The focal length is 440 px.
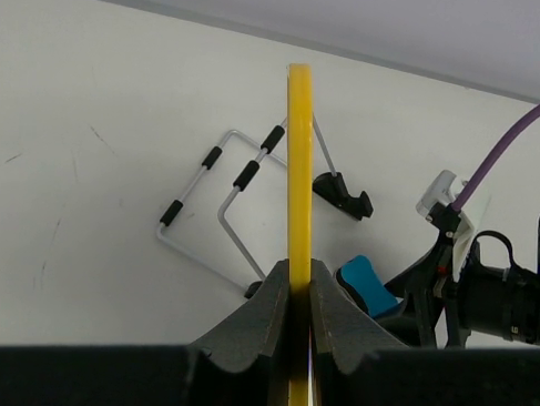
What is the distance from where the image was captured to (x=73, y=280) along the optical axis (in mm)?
373

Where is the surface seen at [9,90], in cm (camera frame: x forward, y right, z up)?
(43.0, -24.4, 10.5)

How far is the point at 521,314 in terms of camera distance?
0.314 m

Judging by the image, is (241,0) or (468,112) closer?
(241,0)

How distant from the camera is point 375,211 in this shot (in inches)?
20.02

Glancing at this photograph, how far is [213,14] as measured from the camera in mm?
578

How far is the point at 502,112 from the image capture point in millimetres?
687

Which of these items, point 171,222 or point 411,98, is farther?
point 411,98

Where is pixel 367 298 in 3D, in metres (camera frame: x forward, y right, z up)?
(0.432, 0.099, -0.097)

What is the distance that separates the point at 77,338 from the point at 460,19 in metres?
0.608

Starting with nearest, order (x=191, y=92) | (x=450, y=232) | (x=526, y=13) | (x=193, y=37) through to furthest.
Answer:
(x=450, y=232)
(x=191, y=92)
(x=193, y=37)
(x=526, y=13)

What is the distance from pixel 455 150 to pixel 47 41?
519mm

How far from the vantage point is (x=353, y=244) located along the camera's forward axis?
1.570 ft

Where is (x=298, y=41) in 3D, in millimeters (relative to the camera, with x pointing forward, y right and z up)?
(609, 41, 223)

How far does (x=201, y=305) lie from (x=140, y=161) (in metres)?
0.154

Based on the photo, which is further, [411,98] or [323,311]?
[411,98]

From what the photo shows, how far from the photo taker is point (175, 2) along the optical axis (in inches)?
22.02

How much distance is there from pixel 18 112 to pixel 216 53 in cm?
22.4

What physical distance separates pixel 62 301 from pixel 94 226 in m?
0.069

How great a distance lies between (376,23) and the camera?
60.0 cm

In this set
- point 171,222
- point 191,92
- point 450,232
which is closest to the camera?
point 450,232

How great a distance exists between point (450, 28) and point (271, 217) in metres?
0.400

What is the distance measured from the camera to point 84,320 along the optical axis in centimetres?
36.3
